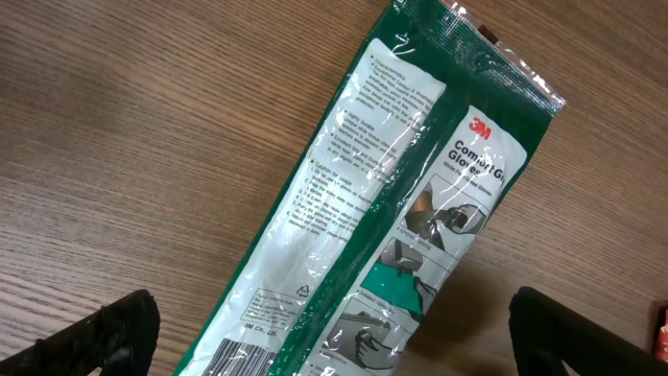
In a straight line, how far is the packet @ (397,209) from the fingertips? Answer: ~12 cm
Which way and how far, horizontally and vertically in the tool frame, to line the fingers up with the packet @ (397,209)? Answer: right: 4 cm; down: 3 cm
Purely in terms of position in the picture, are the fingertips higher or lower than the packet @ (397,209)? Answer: lower
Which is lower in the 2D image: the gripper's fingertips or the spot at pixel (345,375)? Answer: the spot at pixel (345,375)
